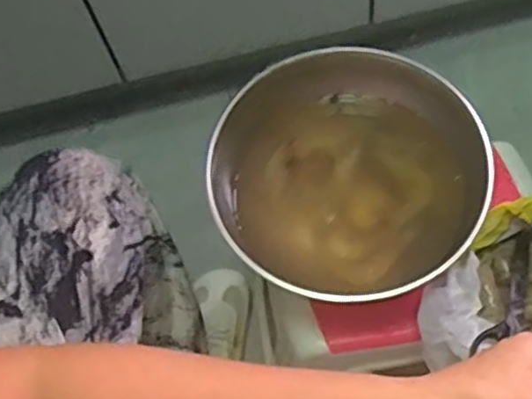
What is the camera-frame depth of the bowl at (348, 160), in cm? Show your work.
Edge pixels: (204, 174), (493, 174)
Physical span parallel to the image plane ≈ 27.9 cm
Span in pixels = 493 - 204 = 289 px
Focal length ≈ 690 px
Depth = focal length · physical span / span in pixels = 690 · 27.9 / 289 = 66.6 cm
